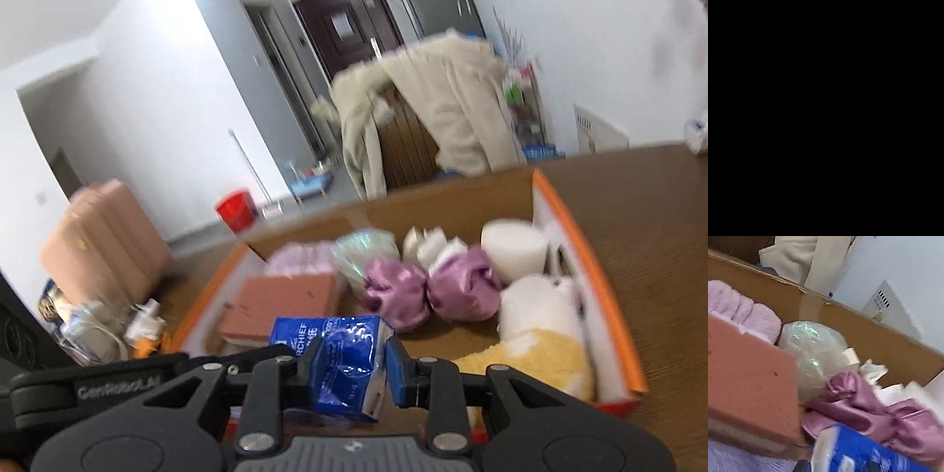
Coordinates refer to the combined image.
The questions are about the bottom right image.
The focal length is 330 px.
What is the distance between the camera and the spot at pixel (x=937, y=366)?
approx. 0.354 metres
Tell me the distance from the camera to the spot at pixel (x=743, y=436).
approx. 0.173 metres
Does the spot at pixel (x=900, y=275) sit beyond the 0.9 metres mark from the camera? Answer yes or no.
yes
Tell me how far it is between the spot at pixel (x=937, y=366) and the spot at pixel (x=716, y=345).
approx. 0.252 metres
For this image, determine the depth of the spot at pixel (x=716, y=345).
approx. 0.188 metres
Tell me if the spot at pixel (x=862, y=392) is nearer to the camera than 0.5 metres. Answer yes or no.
yes
